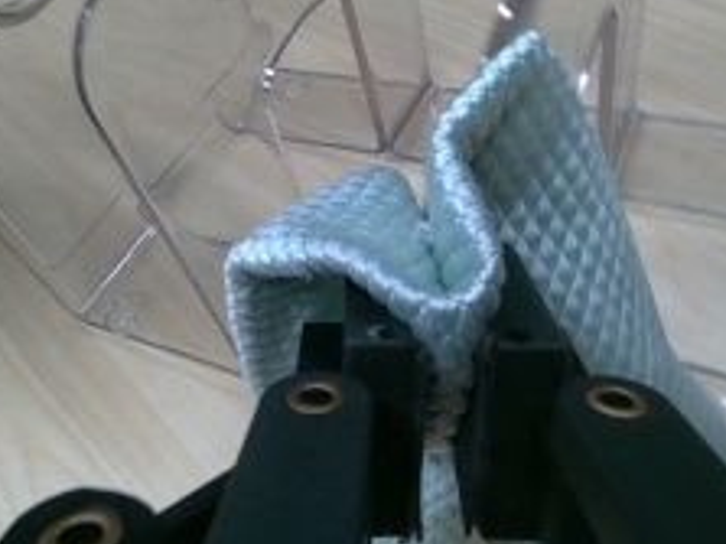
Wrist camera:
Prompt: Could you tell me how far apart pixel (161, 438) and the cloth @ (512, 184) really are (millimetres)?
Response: They're about 153 millimetres apart.

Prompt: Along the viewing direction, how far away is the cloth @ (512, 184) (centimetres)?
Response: The cloth @ (512, 184) sits about 10.9 centimetres away.

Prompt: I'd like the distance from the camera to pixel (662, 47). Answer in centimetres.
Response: It's about 27.6 centimetres away.

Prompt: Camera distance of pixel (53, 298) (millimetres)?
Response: About 264 millimetres from the camera.

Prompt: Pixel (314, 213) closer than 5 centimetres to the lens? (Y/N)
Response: N

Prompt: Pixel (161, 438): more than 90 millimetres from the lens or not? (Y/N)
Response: Y

